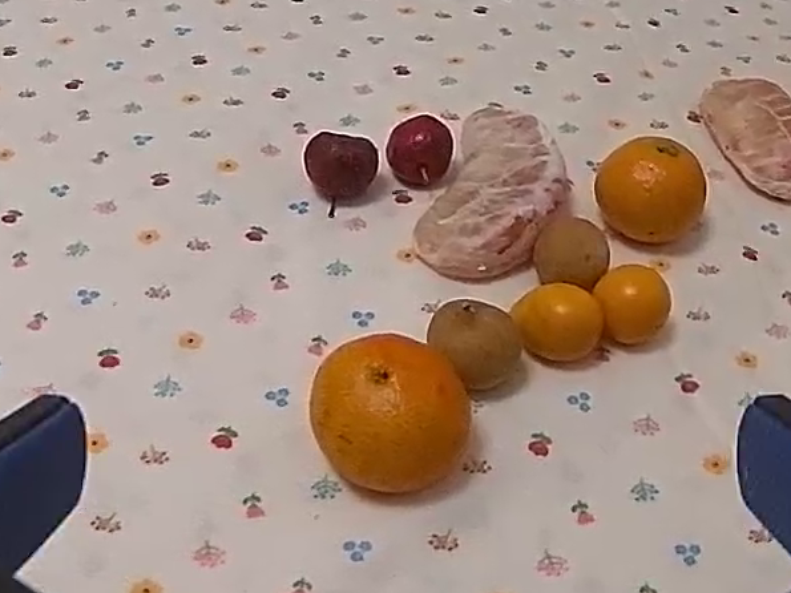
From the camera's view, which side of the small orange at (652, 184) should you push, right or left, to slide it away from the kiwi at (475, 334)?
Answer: Left
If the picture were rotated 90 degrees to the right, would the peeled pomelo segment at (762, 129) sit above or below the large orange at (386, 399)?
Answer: Below
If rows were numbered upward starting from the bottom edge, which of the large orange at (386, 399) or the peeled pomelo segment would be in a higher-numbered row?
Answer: The peeled pomelo segment
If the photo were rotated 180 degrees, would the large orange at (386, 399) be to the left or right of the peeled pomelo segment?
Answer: Right
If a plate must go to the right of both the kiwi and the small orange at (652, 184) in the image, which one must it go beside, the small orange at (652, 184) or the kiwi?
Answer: The small orange
